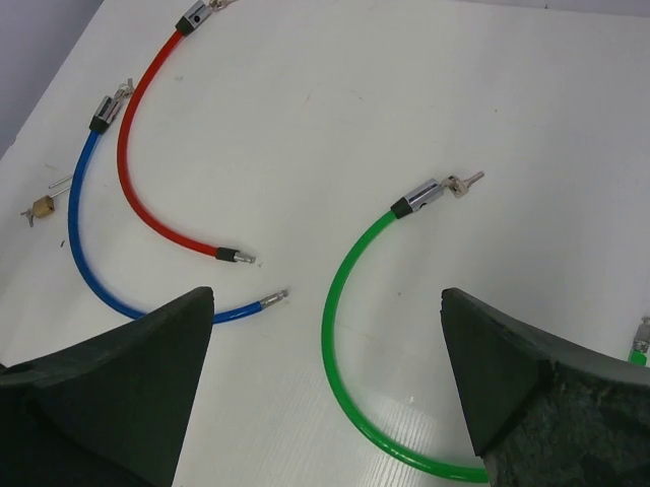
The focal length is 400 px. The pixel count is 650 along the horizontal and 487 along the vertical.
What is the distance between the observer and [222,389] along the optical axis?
1.490 feet

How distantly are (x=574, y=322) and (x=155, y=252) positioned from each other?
0.502 m

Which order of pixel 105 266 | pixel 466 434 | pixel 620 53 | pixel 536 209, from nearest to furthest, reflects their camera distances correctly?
pixel 466 434
pixel 536 209
pixel 620 53
pixel 105 266

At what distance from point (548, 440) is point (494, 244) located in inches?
14.62

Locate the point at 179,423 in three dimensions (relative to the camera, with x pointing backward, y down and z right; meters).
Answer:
(-0.117, 0.052, -0.044)

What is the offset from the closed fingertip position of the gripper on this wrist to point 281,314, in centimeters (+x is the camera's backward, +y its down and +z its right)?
(-31.3, 5.8, -5.4)

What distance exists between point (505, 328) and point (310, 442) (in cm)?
36.5

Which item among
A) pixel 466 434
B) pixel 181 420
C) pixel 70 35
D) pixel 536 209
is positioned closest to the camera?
pixel 181 420

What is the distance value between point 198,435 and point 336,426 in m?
0.162

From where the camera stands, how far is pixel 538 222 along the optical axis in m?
0.415

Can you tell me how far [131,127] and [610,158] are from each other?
0.654 meters

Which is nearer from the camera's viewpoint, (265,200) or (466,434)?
(466,434)

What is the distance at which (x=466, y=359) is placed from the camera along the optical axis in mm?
124

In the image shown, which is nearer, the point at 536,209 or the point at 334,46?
the point at 536,209

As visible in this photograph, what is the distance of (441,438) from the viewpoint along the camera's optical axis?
14.94 inches

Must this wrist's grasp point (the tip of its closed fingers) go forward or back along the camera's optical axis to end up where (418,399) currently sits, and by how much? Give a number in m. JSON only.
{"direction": "forward", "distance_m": 0.246}

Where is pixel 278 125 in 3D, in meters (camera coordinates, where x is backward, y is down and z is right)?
(-0.548, -0.170, -0.069)

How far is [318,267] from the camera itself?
1.534 ft

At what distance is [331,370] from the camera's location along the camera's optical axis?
0.419 meters

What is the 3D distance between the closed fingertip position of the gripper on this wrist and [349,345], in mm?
295

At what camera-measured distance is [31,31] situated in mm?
730

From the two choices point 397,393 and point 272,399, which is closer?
point 397,393

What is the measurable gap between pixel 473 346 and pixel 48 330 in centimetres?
62.0

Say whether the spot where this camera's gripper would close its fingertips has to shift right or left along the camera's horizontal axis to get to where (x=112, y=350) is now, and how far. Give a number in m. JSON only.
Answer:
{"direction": "left", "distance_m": 0.046}

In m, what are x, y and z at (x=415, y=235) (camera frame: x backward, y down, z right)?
(-0.447, -0.014, 0.098)

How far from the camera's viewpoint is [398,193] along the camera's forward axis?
46.9 centimetres

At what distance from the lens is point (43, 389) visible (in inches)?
2.42
